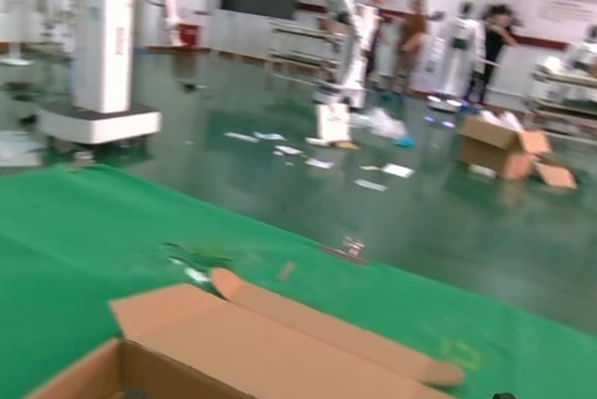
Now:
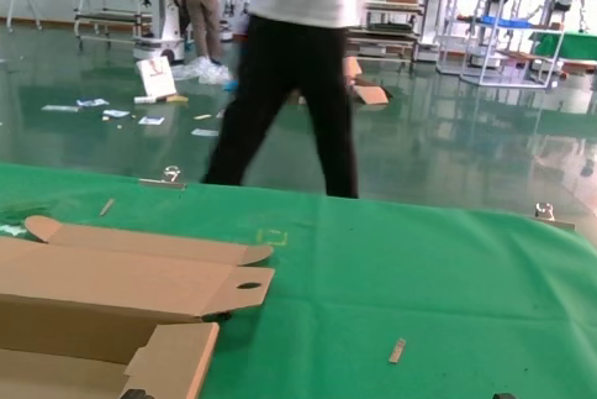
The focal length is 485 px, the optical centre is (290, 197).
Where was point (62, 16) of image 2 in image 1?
[258, 53]
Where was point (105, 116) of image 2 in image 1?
[277, 151]
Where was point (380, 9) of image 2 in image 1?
[580, 84]
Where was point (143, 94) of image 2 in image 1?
[316, 136]
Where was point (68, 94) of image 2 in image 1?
[249, 124]
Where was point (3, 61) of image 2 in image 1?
[202, 86]
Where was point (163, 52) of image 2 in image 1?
[342, 99]
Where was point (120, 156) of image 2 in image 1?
[283, 192]
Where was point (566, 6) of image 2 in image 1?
out of view
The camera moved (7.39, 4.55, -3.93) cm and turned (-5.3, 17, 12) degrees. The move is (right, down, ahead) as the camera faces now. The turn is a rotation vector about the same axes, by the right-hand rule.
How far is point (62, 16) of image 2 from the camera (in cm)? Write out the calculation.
Match in image 1: (258, 53)
Lens distortion: small
Without the rotation = (258, 53) rotated by (5.3, -17, -12) degrees = (64, 16)
Shift in x = 64 - 62 = 2 px, too small to triangulate
Depth ≈ 575.4 cm
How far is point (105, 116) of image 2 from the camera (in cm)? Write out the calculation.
Match in image 1: (277, 151)
Lens distortion: small
Without the rotation = (277, 151) rotated by (5.3, -17, -12) degrees = (112, 121)
Shift in x = 112 - 105 = 7 px, too small to triangulate
Depth ≈ 348.0 cm
